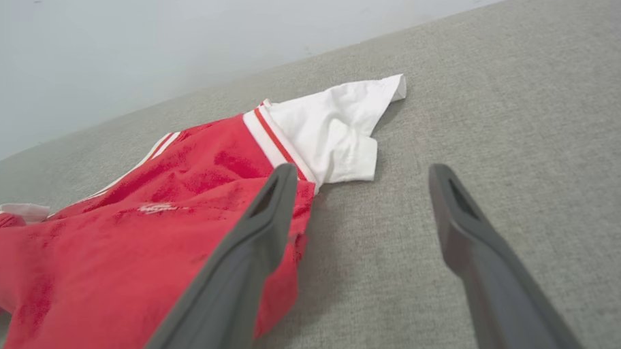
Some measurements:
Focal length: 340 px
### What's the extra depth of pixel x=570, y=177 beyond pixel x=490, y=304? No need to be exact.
Behind pixel x=490, y=304, at a greater camera distance, sits pixel x=570, y=177, by 0.09 m.

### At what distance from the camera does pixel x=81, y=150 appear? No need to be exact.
The camera depth at pixel x=81, y=150 is 0.43 m.

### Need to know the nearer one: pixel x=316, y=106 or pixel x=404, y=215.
Comparing pixel x=316, y=106 and pixel x=404, y=215, the smaller distance from the camera belongs to pixel x=404, y=215.

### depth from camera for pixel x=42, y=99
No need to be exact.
The z-distance from the camera to pixel x=42, y=99 is 0.68 m.

